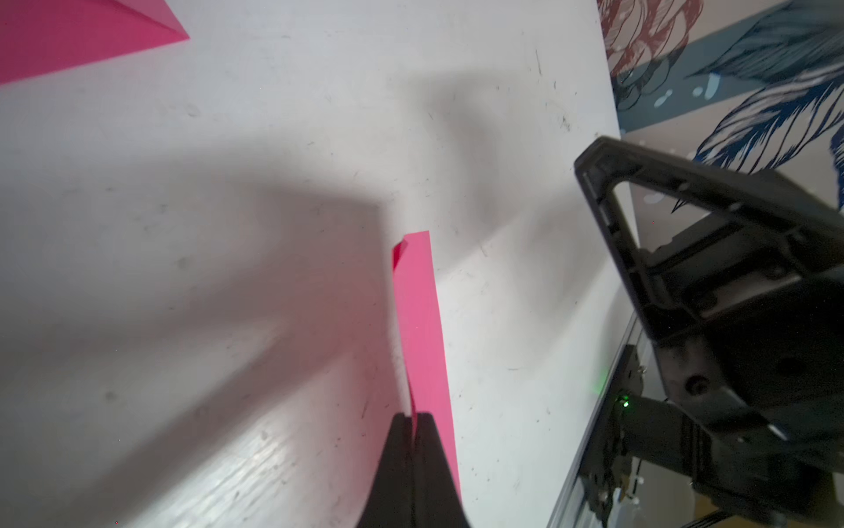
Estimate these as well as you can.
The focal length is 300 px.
**Across and up/down, how far is the paper at (92, 20) from where the TCP is pointing in inches? Round it. Format: JSON Count right and up as positive.**
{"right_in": -4, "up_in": 4}

**After going 1.3 in forward, am I still short of the paper at (92, 20)? Format: JSON**
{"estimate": true}

